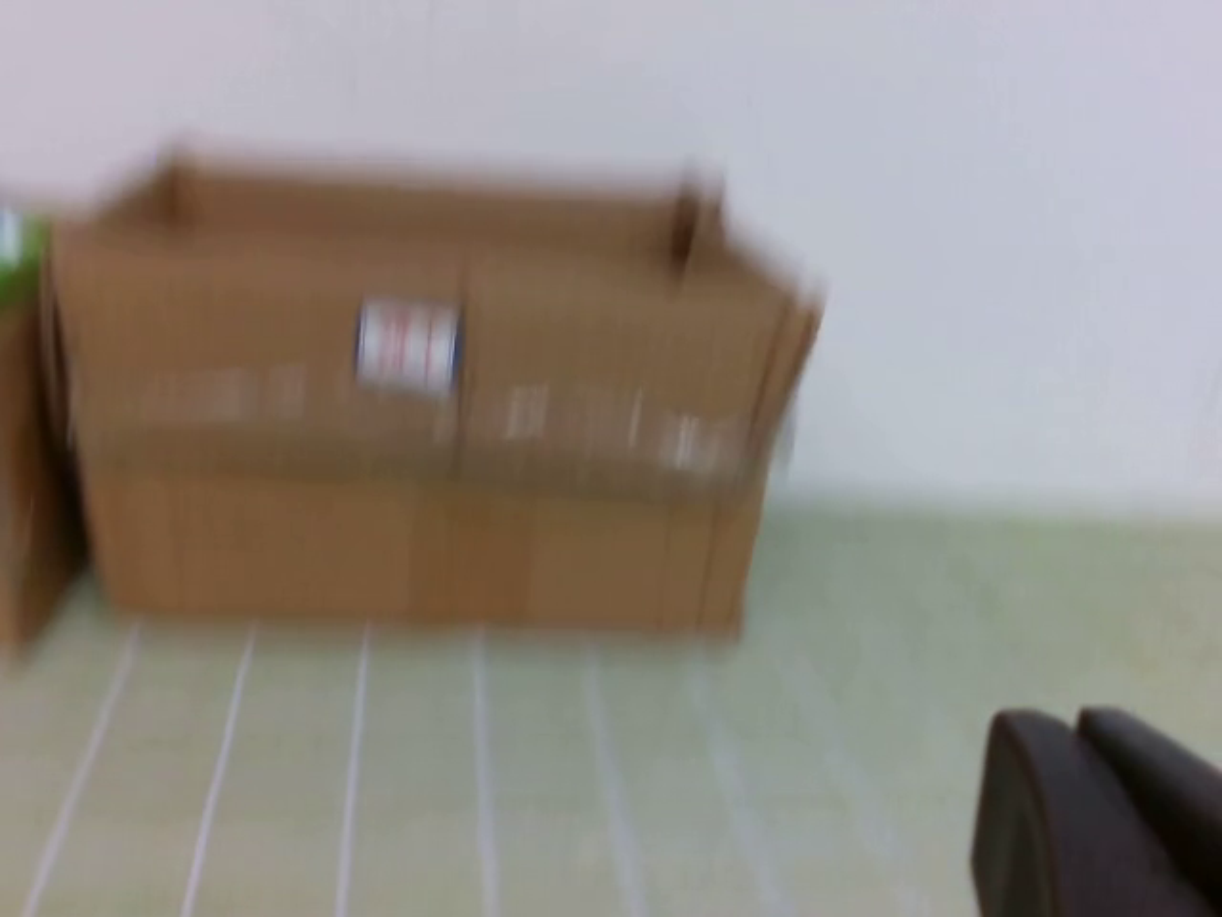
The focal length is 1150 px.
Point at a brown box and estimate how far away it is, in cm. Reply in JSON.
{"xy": [426, 400], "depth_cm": 46.1}
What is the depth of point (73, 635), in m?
0.507
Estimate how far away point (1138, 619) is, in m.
0.612
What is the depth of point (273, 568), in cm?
50.5
